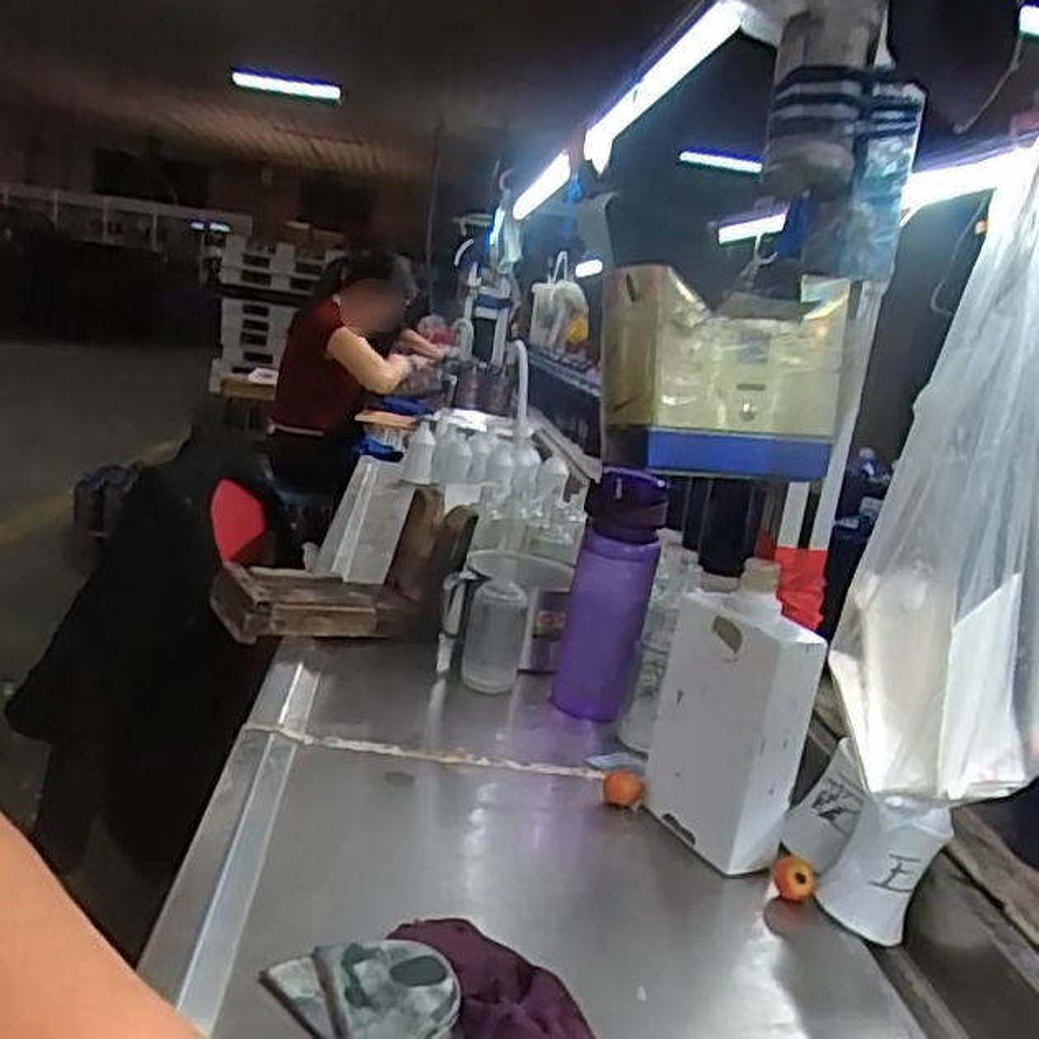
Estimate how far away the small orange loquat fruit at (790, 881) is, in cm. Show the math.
Edges: (793, 855), (793, 903)
Physical size ≈ 3.2 cm
Size in pixels = 903 - 855 = 48 px
Focal length ≈ 950 px
Distance from the camera = focal length × physical size / size in pixels = 950 × 3.2 / 48 = 63.3 cm
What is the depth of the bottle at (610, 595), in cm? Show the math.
Edges: (632, 469), (587, 720)
Physical size ≈ 24.1 cm
Size in pixels = √((632 - 587)² + (720 - 469)²) = 255 px
Distance from the camera = focal length × physical size / size in pixels = 950 × 24.1 / 255 = 89.8 cm
